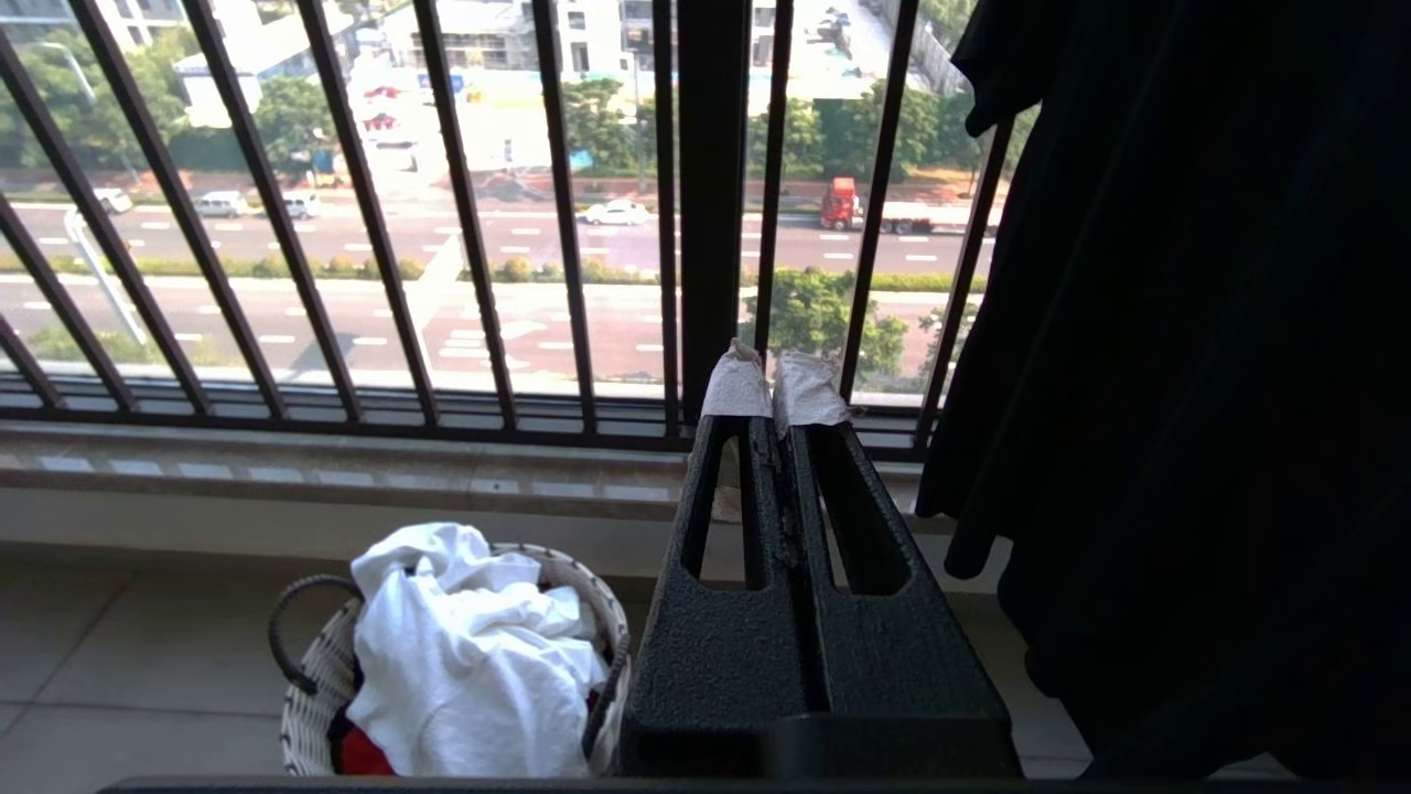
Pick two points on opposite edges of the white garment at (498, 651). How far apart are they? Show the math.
Physical size ≈ 28.0 cm
Edges: (355, 647), (597, 654)
Apparent size = √((597 - 355)² + (654 - 647)²) = 242 px
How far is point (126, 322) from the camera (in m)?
1.124
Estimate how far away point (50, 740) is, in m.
1.111
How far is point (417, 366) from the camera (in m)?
1.093
